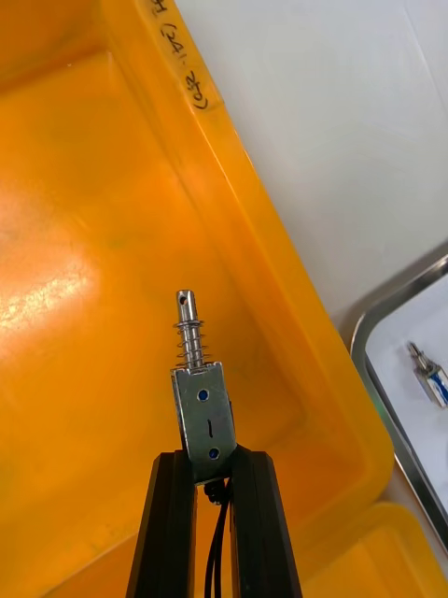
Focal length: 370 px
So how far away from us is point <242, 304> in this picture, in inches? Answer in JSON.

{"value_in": 9.5}

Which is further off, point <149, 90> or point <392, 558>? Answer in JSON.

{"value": "point <392, 558>"}

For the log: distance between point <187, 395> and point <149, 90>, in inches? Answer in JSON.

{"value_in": 6.4}

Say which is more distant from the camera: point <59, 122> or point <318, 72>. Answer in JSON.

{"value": "point <318, 72>"}

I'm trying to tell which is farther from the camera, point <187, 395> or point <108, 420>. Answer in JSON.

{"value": "point <108, 420>"}

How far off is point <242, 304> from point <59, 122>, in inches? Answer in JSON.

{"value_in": 6.1}

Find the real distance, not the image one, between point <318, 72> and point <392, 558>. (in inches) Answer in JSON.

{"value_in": 12.4}

